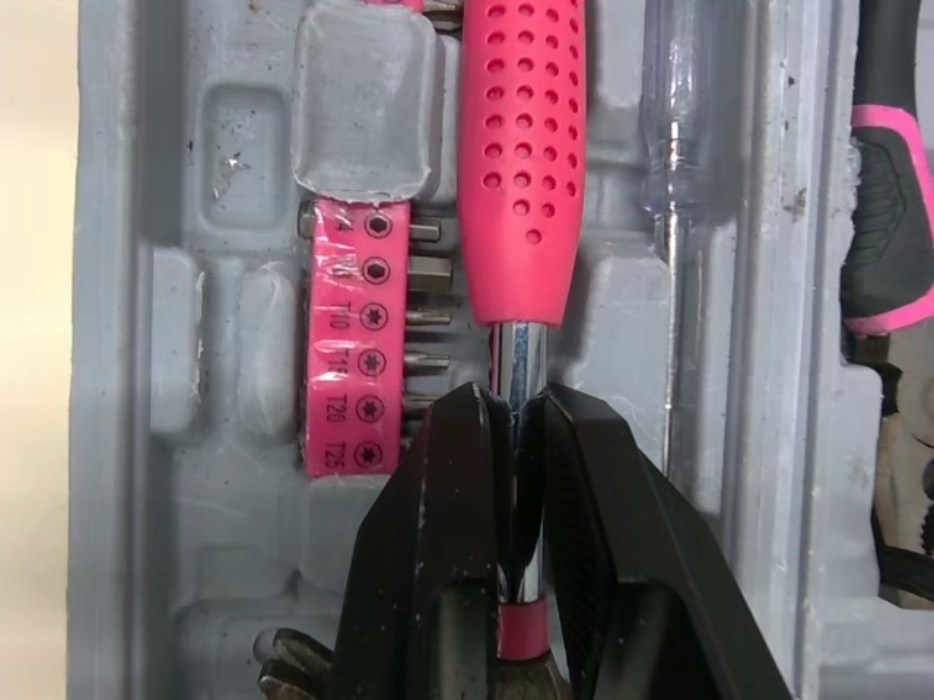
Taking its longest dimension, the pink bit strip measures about 4.5 centimeters.
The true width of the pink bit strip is 1.6 centimeters.
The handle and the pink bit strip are 4.4 centimeters apart.
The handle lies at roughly 9.3 centimeters from the camera.
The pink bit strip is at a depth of 9.3 centimeters.
